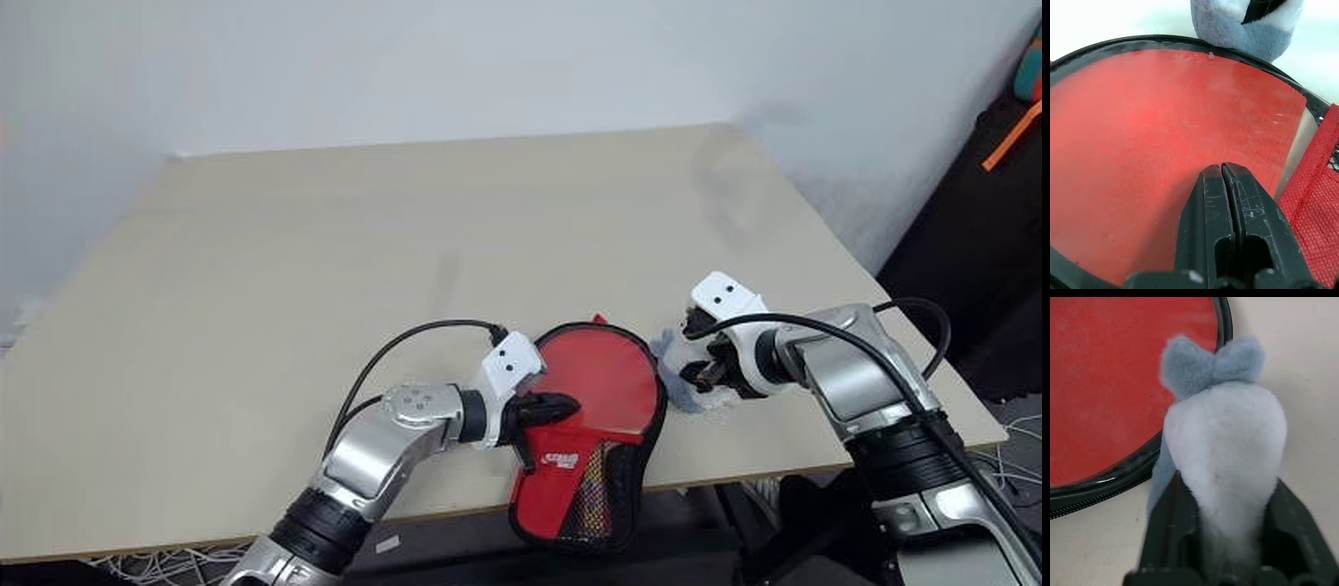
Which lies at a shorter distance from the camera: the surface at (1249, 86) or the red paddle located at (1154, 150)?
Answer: red paddle located at (1154, 150)
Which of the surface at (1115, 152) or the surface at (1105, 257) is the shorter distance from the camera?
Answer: surface at (1105, 257)
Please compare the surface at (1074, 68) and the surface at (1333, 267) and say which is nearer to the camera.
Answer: surface at (1333, 267)
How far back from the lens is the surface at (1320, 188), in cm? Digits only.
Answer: 10.5
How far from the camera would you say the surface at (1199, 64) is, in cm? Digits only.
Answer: 15.7
